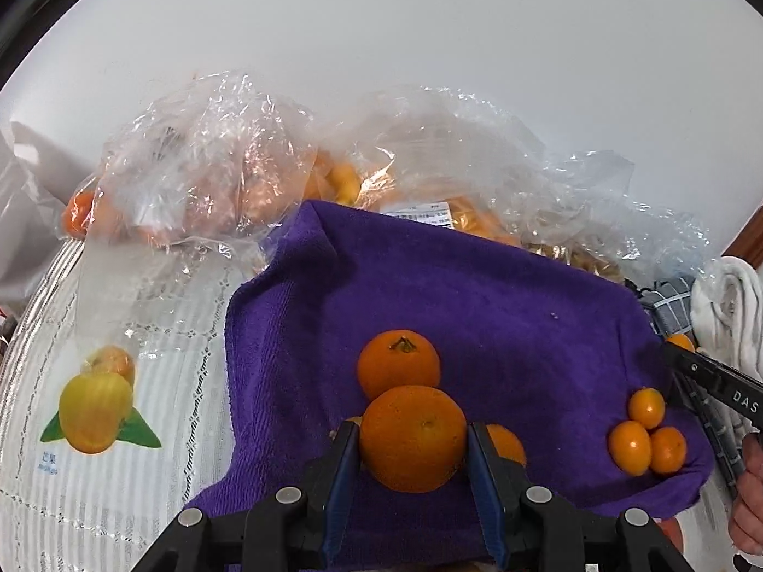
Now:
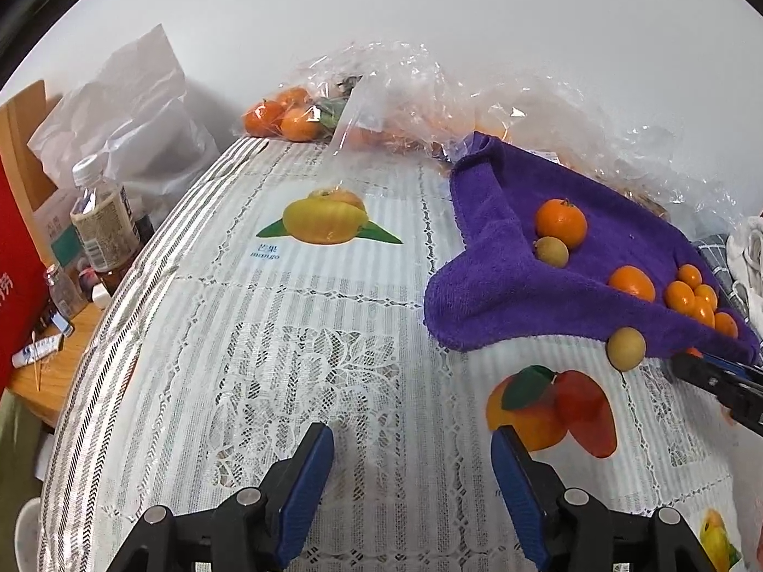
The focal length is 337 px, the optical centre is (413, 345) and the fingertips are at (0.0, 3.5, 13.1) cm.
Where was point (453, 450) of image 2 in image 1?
out of view
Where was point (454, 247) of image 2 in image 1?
[222, 447]
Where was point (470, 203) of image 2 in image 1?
[245, 370]
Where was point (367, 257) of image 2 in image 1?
[126, 473]
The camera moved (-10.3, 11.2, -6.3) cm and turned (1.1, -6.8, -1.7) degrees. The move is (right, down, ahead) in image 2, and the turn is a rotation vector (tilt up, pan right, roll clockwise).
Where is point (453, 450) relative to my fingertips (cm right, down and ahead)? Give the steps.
Match in image 1: out of view, so can't triangulate
Estimated depth ≈ 13.2 cm
Right of the camera ≈ 1.6 cm
Down from the camera ≈ 4.3 cm
From the fingertips = (right, down, depth) - fingertips = (1.6, 4.3, 13.2) - (0.0, 3.5, 13.1) = (1.6, 0.8, 0.1) cm
Would the fingertips close on that exact spot? yes
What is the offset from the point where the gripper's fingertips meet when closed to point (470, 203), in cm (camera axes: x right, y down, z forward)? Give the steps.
Match in image 1: (245, 370)
Lens distortion: too large to triangulate
Estimated depth ≈ 21.3 cm
Right of the camera ≈ 3.9 cm
Down from the camera ≈ -9.7 cm
From the fingertips = (right, down, depth) - fingertips = (3.9, -9.7, 21.3) - (0.0, 3.5, 13.1) = (3.9, -13.2, 8.2) cm
Would the fingertips close on that exact spot? no
